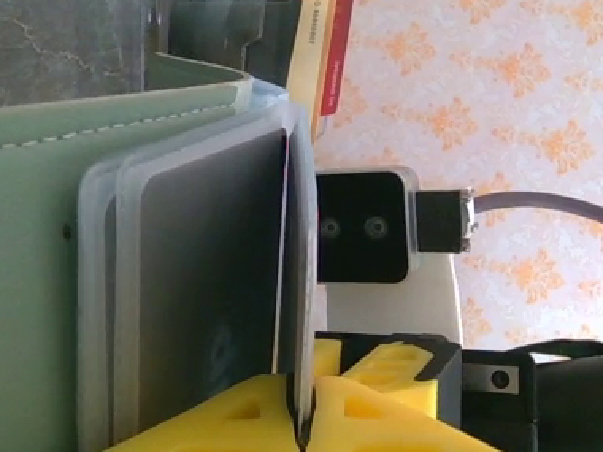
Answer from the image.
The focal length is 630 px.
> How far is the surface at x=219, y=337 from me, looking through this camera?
10.3 centimeters
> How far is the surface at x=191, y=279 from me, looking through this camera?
9.2 centimeters
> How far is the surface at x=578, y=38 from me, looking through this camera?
63.1 centimeters
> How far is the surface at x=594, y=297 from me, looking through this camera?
65.0 centimeters
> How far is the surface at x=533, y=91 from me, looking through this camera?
64.2 centimeters
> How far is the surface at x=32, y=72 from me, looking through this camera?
18.7 centimeters
